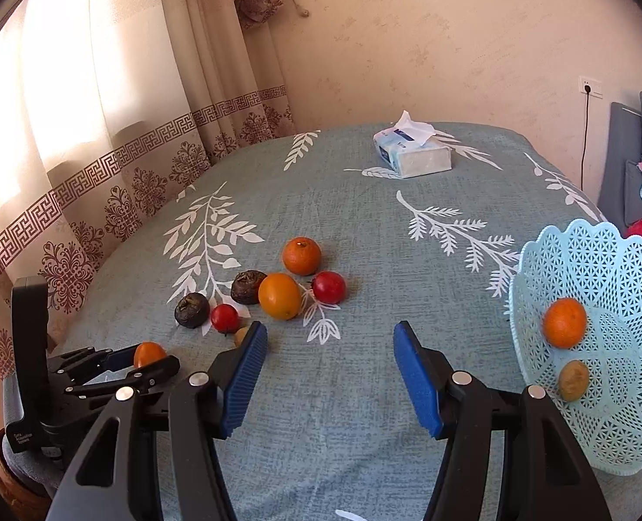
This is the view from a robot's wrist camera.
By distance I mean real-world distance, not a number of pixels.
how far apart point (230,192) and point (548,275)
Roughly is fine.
Approximately 50 centimeters.
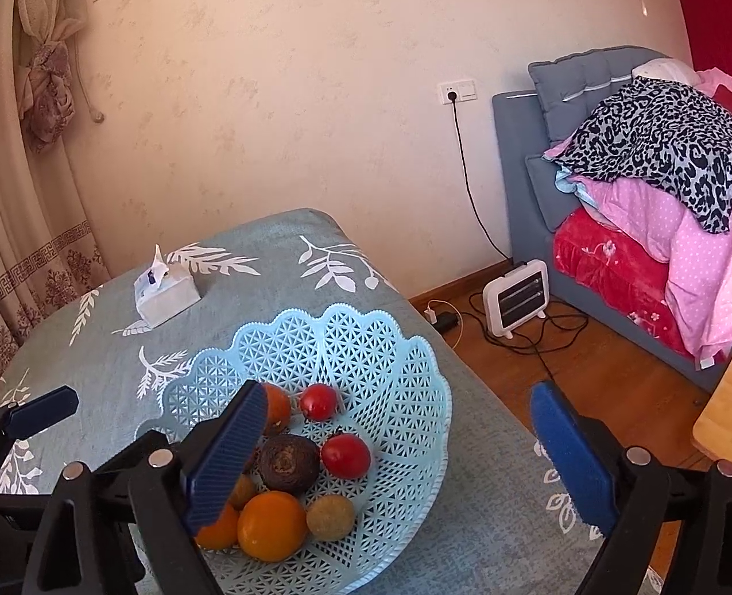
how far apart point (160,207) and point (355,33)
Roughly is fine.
Approximately 96 centimeters.
